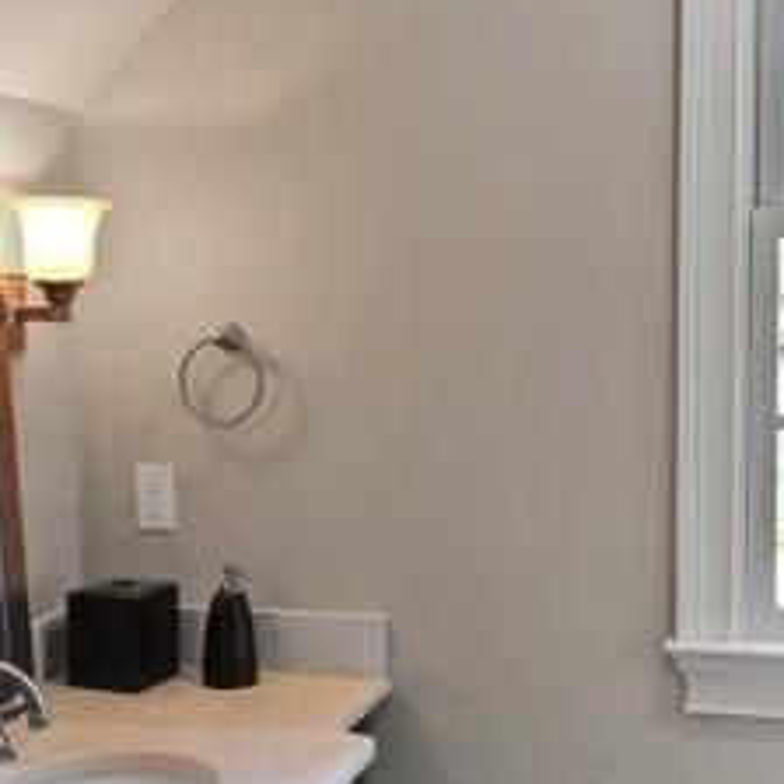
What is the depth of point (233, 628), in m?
3.043
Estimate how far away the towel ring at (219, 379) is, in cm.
315.0
